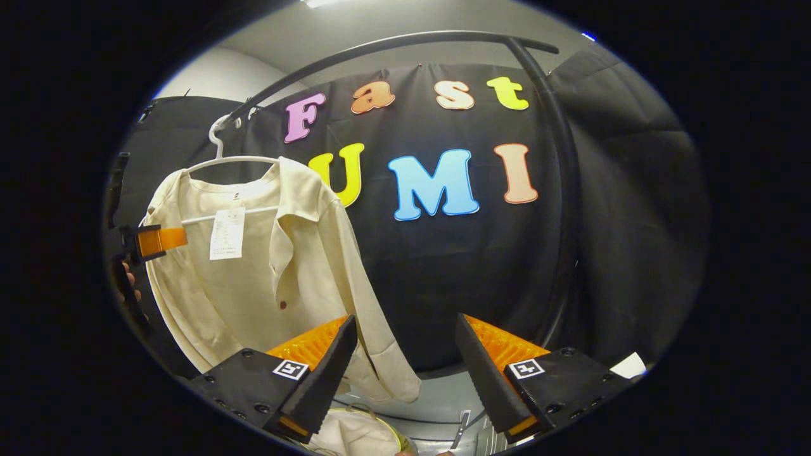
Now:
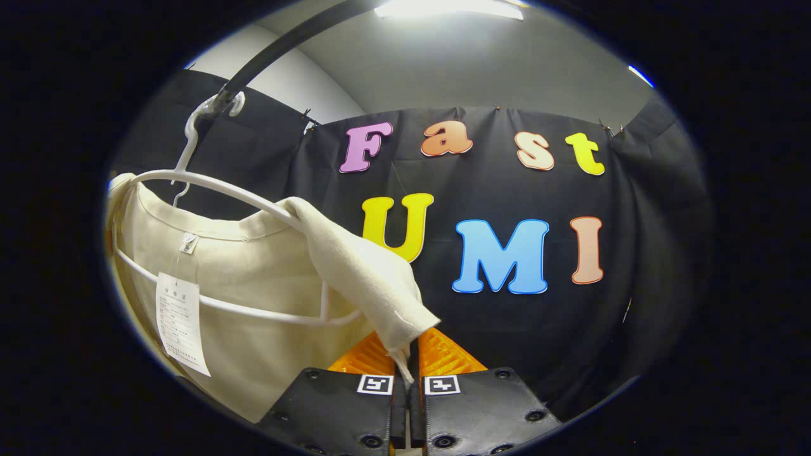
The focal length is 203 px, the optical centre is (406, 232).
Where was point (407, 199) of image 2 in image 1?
[343, 151]
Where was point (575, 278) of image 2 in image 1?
[508, 198]
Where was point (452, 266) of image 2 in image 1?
[391, 198]
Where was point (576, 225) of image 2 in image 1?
[500, 151]
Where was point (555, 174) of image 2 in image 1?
[476, 112]
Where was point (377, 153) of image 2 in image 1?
[314, 120]
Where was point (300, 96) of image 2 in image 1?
[241, 89]
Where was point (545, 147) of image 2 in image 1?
[465, 91]
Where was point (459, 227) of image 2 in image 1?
[390, 165]
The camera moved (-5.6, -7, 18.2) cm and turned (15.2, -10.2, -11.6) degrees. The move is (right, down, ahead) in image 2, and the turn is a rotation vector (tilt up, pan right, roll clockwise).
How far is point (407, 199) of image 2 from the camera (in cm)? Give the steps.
Match in image 1: (343, 151)
Lens distortion: too large to triangulate
Depth ≈ 79.0 cm
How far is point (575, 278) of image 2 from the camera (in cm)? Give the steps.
Match in image 1: (508, 198)
Lens distortion: too large to triangulate
Depth ≈ 56.3 cm
